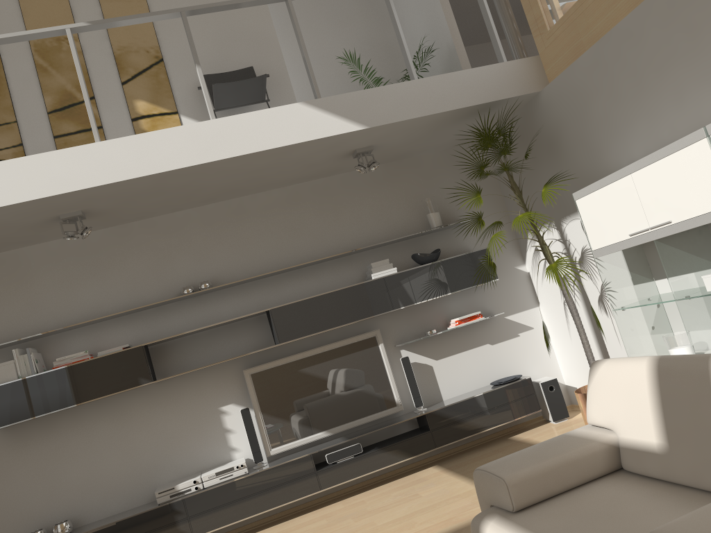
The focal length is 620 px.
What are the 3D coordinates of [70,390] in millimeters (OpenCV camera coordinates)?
(-2129, 926, 4599)

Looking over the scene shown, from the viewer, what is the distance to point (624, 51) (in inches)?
159

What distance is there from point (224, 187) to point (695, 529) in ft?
13.7

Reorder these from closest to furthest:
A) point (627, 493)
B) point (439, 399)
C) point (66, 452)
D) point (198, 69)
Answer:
point (627, 493), point (198, 69), point (66, 452), point (439, 399)

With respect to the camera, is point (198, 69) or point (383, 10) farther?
point (383, 10)

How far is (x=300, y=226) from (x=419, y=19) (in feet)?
9.68

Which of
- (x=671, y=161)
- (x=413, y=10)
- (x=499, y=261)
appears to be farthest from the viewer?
(x=413, y=10)

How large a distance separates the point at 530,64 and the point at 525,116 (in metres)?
0.46

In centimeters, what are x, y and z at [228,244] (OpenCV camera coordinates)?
(-110, -19, 533)

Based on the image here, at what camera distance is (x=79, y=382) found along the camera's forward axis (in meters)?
4.62

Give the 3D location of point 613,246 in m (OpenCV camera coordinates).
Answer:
(1.68, -0.13, 4.02)

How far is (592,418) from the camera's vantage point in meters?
2.65

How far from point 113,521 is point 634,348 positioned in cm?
392

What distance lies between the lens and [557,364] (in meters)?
5.81

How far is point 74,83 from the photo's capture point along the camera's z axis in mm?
5273

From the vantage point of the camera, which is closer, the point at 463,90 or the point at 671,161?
the point at 671,161

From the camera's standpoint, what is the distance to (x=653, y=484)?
226 cm

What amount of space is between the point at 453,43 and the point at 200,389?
4.14m

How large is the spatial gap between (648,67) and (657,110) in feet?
0.89

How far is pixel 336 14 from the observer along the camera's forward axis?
23.5 feet

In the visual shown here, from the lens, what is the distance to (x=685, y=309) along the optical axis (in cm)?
362

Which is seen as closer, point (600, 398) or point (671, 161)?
point (600, 398)

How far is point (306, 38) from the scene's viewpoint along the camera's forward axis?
7017 millimetres
